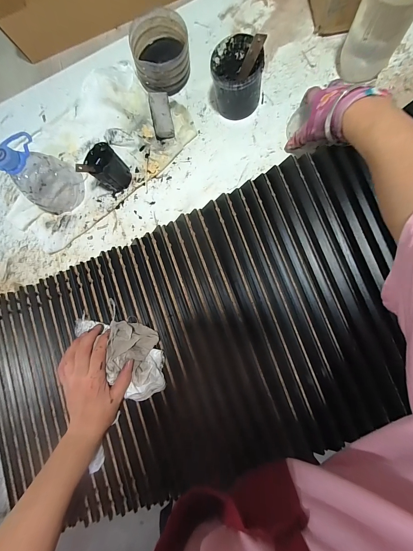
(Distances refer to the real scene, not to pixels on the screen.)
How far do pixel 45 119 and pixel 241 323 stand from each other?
1.942 feet

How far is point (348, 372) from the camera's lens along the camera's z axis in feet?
1.02

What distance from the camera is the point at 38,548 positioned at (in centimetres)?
24.8

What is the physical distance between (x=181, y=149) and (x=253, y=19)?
0.28 meters

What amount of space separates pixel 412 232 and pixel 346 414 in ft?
0.80

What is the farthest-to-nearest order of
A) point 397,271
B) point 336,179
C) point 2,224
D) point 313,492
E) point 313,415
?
1. point 2,224
2. point 336,179
3. point 313,415
4. point 397,271
5. point 313,492

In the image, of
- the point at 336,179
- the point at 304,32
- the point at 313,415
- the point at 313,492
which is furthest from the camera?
the point at 304,32

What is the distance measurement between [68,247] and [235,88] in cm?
41.0

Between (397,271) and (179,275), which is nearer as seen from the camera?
(397,271)

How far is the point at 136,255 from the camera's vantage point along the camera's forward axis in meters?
0.39

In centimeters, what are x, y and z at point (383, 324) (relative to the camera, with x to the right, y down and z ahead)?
(23.4, 6.4, 30.7)

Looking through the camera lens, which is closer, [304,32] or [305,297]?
[305,297]

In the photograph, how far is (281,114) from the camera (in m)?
0.41

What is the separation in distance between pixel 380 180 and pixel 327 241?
10.5cm

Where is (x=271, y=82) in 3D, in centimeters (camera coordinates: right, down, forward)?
(11.8, -35.1, 42.1)

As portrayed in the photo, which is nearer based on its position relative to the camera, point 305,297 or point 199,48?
point 305,297

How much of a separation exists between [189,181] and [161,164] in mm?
64

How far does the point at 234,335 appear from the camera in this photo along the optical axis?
346mm

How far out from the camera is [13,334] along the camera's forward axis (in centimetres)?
41.0

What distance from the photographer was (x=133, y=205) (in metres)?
0.44

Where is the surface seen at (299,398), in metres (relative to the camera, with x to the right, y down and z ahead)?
(0.129, 0.171, 0.319)

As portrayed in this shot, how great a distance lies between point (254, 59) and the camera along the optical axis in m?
0.36

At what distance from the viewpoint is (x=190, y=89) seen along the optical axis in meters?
0.45
